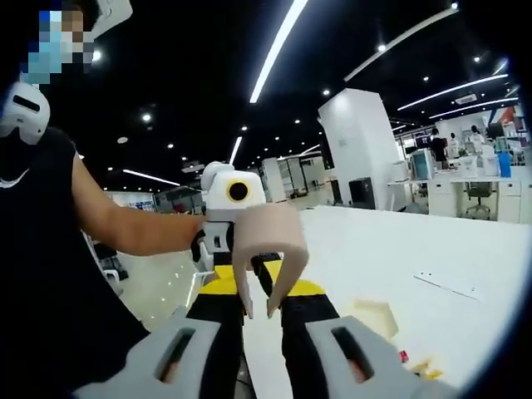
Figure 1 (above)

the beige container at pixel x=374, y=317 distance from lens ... 12.6 inches
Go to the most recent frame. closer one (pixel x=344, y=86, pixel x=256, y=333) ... pixel x=256, y=333
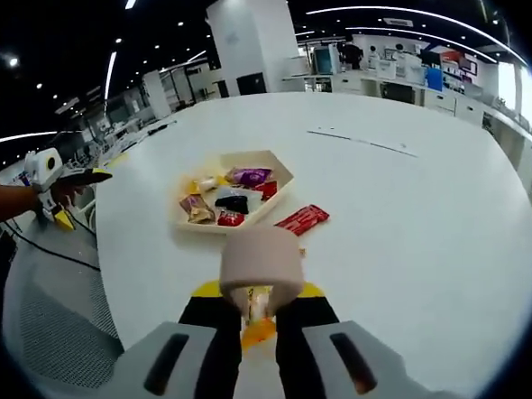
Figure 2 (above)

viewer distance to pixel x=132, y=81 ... 170.5 inches
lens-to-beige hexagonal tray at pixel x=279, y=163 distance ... 12.5 inches
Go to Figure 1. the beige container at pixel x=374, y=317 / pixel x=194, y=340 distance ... 19.4 inches
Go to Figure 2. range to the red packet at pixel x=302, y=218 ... 9.5 inches
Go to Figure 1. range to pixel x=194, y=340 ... 1.8 inches
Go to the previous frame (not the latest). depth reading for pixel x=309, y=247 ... 38.1 inches
